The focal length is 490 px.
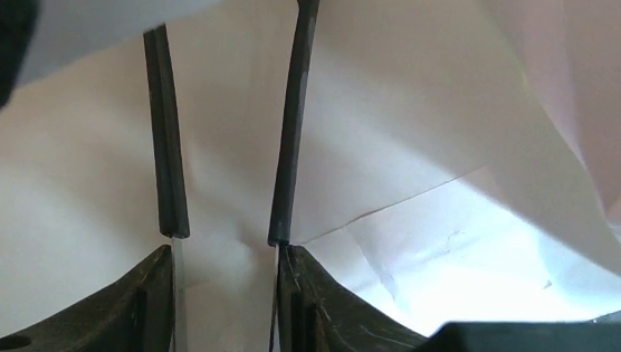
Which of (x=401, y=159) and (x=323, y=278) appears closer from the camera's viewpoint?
(x=323, y=278)

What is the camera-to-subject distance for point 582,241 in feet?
0.567

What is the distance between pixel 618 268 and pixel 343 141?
3.96 inches

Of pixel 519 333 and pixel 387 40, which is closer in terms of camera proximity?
pixel 519 333

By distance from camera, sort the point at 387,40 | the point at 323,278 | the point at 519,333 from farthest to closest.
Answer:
1. the point at 387,40
2. the point at 323,278
3. the point at 519,333

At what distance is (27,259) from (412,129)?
0.143 m

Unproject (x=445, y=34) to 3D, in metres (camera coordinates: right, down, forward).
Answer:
(0.048, -0.051, 0.185)

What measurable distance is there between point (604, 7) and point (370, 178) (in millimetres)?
108

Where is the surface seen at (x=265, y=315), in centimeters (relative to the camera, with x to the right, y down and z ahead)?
(-1.5, 4.6, 15.8)

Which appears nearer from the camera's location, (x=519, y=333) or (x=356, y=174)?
(x=519, y=333)

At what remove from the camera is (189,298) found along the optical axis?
157 millimetres

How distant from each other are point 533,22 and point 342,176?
0.302 feet

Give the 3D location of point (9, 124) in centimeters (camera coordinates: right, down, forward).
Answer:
(-10.9, -1.9, 16.4)

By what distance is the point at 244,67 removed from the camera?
0.576 feet

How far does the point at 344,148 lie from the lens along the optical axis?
17.4 cm

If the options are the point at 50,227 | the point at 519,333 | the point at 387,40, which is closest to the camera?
the point at 519,333

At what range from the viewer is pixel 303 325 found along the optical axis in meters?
0.090

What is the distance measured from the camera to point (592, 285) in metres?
0.170

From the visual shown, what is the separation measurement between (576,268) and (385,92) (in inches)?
3.43

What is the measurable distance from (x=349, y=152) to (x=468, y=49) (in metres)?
0.058

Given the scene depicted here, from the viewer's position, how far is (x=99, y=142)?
0.167 m

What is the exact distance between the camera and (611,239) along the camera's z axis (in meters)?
0.175

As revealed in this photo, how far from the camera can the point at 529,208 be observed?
0.173 meters
